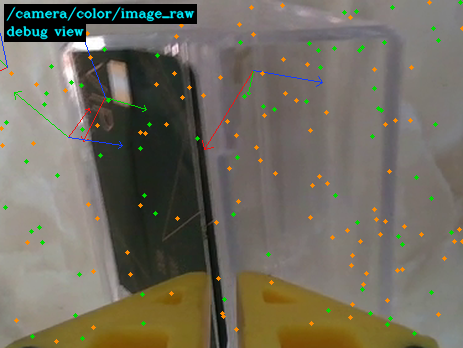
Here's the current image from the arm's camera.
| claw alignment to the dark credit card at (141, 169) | 21 mm left, then 5 mm up |
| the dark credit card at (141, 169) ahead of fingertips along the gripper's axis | 37 mm |
